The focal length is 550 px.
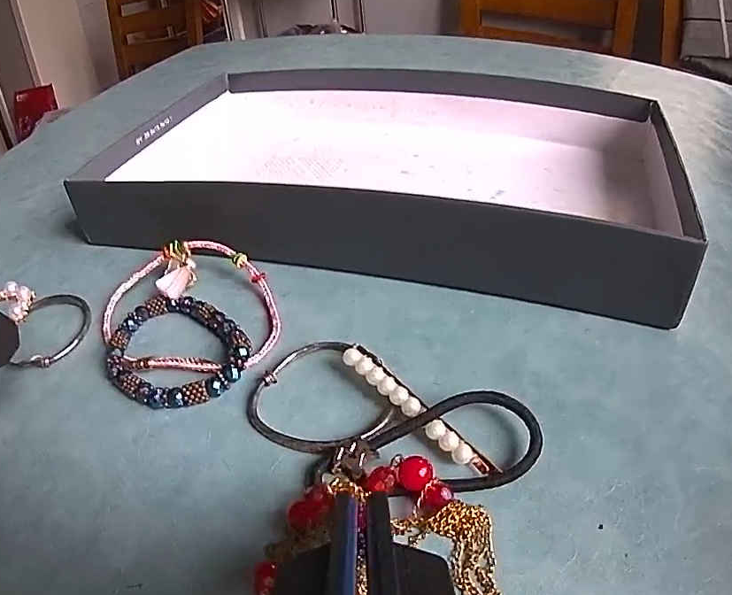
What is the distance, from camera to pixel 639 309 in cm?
18.9

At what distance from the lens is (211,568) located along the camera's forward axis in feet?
0.431

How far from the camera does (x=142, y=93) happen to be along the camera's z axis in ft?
1.749

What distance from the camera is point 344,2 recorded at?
131.7cm

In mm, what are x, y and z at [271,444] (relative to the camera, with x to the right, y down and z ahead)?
(-30, 45, 164)

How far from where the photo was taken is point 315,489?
0.143 meters

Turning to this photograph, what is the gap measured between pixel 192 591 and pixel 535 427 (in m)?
0.110

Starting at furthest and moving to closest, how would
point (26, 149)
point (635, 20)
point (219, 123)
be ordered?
point (635, 20) → point (26, 149) → point (219, 123)

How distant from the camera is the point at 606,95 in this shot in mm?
294

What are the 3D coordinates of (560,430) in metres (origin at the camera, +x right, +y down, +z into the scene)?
(0.061, 0.040, 0.159)

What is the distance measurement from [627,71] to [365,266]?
43.2cm

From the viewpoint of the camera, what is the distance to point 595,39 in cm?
107.4

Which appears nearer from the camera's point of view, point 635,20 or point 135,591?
point 135,591

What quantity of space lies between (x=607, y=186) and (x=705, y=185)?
7.8 centimetres

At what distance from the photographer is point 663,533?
0.416 feet

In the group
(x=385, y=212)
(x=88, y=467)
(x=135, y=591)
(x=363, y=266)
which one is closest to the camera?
(x=135, y=591)

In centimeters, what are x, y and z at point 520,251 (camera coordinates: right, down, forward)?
(5.6, -1.8, 19.3)

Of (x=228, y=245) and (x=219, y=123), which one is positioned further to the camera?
(x=219, y=123)

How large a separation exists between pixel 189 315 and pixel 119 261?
0.240ft

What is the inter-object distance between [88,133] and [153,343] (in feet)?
1.157

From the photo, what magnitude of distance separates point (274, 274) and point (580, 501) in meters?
0.155

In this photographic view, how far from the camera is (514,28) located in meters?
1.146

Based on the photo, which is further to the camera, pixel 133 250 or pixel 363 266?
pixel 133 250
